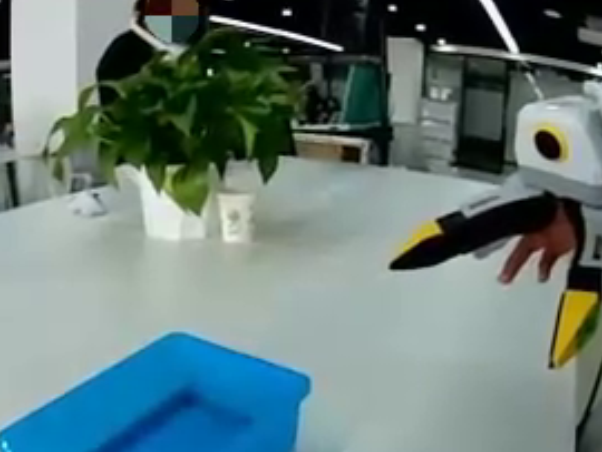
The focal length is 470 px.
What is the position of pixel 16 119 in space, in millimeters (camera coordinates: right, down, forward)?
(-2499, -1099, 3656)

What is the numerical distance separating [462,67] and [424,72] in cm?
50.7

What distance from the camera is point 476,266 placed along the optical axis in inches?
28.13

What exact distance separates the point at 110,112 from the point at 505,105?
228.85 inches

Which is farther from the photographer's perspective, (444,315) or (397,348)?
(444,315)

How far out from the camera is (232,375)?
315 millimetres

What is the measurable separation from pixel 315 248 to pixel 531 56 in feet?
18.909

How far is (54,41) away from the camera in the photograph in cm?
322.5

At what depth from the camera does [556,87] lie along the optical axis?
5.153 meters

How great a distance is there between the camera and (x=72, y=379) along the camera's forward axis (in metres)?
0.353

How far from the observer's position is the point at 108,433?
0.277 m

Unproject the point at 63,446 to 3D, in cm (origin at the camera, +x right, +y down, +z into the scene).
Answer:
(-14.9, 13.3, 24.3)

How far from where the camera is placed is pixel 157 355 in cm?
32.0

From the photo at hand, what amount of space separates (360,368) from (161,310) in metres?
0.230

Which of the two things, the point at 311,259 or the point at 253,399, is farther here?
the point at 311,259

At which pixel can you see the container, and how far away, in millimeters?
(157, 448), 277 millimeters

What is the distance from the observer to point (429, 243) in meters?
0.300

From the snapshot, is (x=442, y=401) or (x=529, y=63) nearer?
(x=442, y=401)
